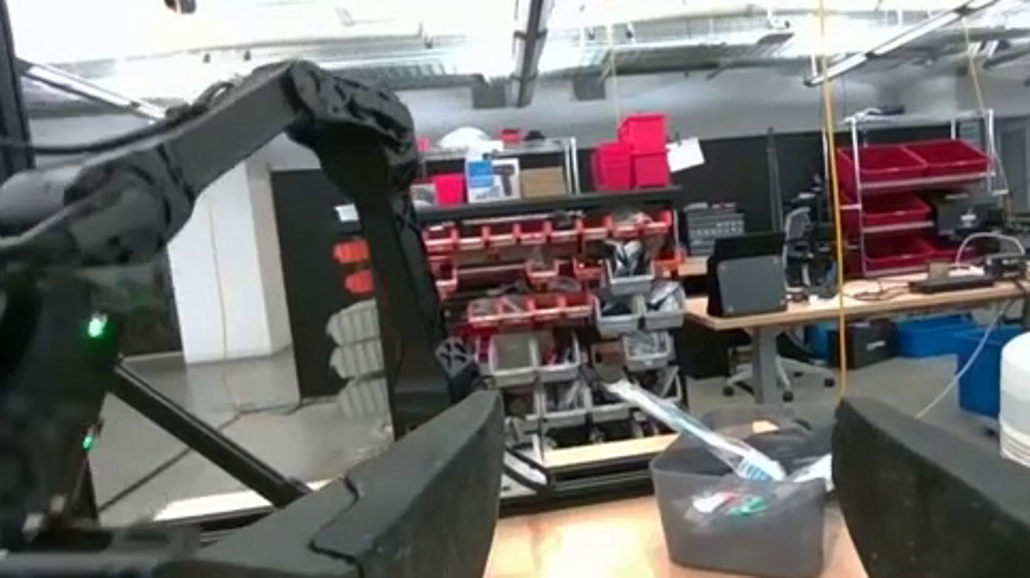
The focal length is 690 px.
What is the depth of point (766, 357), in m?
2.819
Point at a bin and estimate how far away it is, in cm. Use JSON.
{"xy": [979, 370], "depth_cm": 320.8}
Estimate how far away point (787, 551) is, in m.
0.514
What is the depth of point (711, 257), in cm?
230.0
